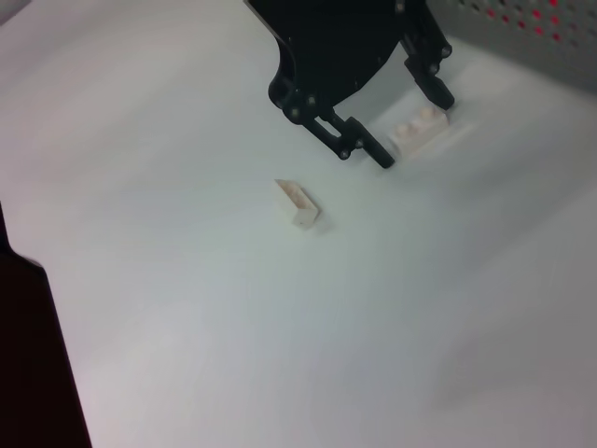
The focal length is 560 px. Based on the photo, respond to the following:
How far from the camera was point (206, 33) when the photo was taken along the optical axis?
19.18 inches

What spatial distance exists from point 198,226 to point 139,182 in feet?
0.266

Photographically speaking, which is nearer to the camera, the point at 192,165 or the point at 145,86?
the point at 192,165

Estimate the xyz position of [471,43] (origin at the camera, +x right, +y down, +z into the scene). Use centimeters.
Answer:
(9.8, -10.8, 33.4)

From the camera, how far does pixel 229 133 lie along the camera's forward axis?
0.402m

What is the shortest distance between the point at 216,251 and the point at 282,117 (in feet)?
0.347

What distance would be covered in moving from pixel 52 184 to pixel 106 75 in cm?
12.1

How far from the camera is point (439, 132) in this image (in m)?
0.320

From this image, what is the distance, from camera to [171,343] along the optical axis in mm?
327

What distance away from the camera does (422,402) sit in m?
0.248

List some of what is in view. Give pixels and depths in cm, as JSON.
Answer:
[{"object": "worktop", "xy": [232, 354], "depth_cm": 30.4}]

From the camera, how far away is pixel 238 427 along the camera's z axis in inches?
11.06

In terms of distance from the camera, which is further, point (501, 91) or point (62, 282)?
point (62, 282)

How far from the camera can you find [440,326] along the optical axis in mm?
262

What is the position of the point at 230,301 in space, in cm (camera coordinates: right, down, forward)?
(-4.2, 4.2, 32.4)

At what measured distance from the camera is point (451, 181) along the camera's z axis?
0.985 feet

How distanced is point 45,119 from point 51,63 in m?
0.089
